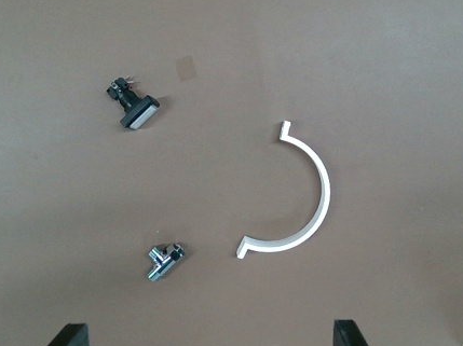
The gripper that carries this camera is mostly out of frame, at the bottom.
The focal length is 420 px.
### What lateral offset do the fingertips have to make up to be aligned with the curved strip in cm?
right 2 centimeters

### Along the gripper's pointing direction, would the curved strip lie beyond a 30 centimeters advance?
yes

